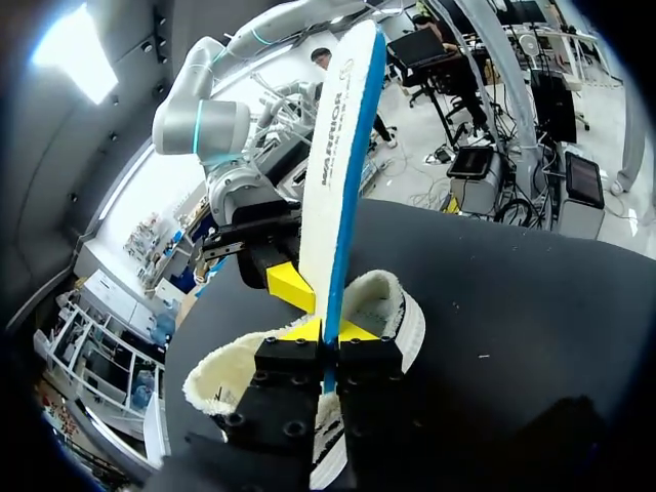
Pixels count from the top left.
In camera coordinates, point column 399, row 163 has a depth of 1886 millimeters.
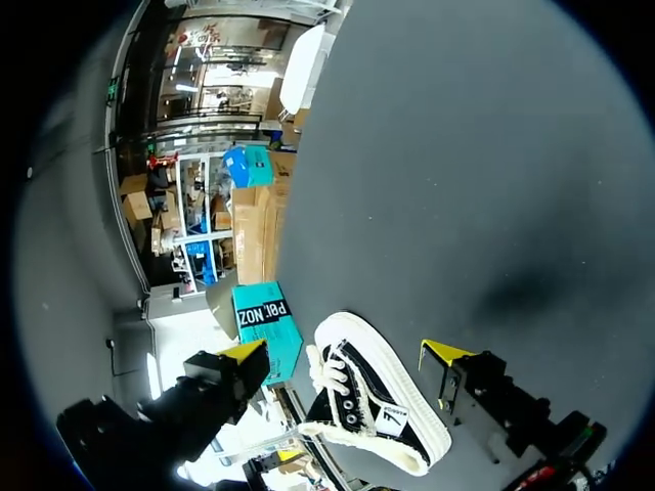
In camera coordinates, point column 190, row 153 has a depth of 1703 millimeters.
